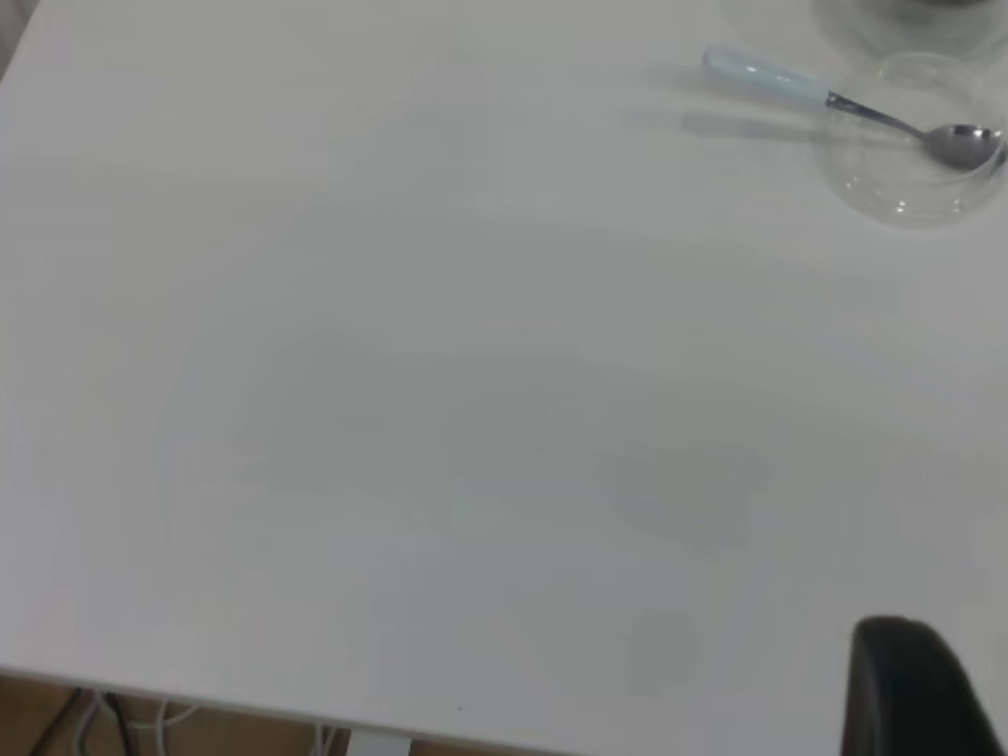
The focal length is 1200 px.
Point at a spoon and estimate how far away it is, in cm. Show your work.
Position in the image: (963, 147)
Edges: (704, 65), (992, 155)
Span in pixels = sqrt((992 - 704)^2 + (155 - 65)^2) = 302 px
Physical span: about 14.3 cm
Depth = focal length * physical span / span in pixels = 1200 * 14.3 / 302 = 56.8 cm
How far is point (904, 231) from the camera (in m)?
0.554
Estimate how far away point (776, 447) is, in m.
0.509
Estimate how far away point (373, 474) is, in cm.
49.9
